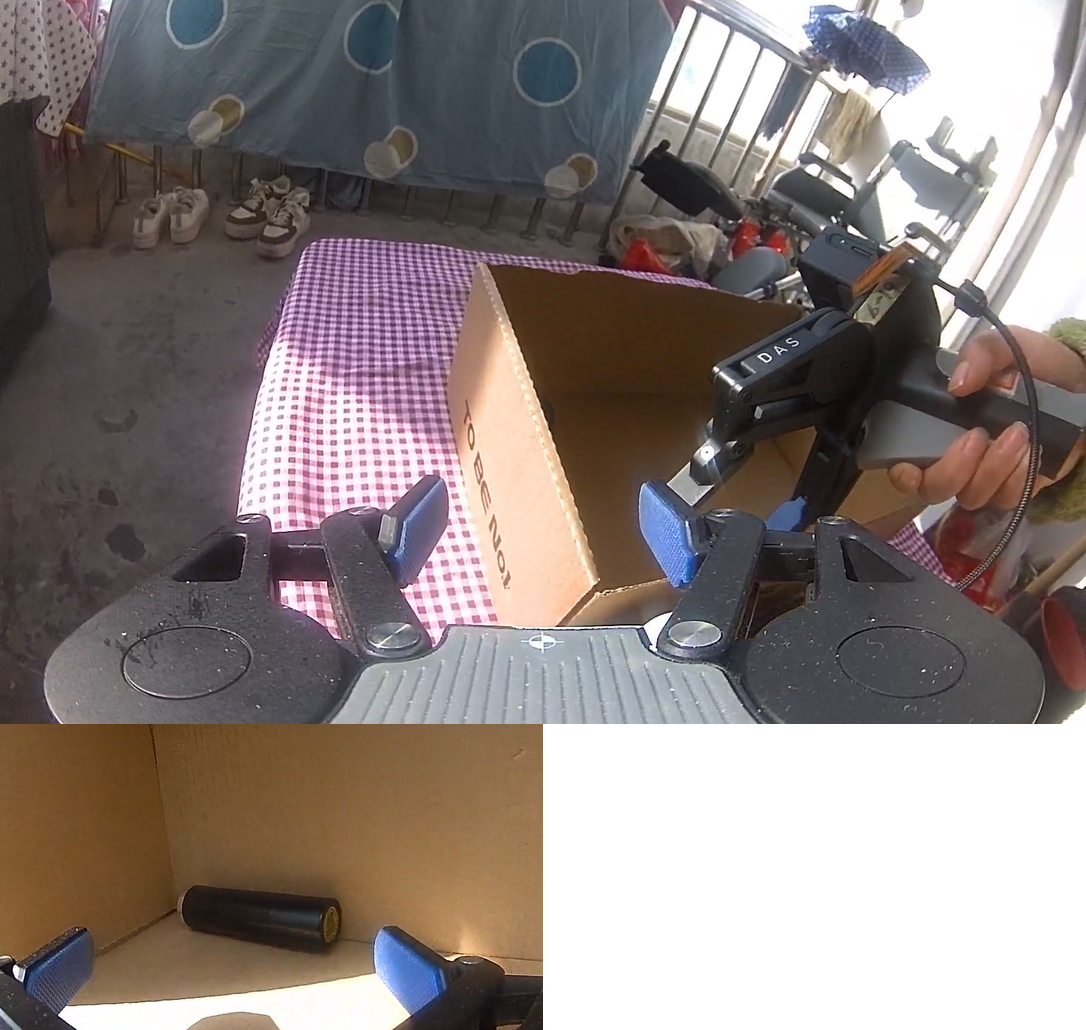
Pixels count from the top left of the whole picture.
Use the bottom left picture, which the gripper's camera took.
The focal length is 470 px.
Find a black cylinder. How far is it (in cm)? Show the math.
Position in the image: (261, 919)
Endpoints: (256, 943), (261, 892)
Size in pixels = sqrt((261 - 256)^2 + (943 - 892)^2) = 51 px
Actual size ≈ 2.1 cm
Distance from the camera = focal length * actual size / size in pixels = 470 * 2.1 / 51 = 19.4 cm
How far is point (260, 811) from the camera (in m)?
0.20
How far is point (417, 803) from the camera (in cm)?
16.1
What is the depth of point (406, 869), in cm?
16.9
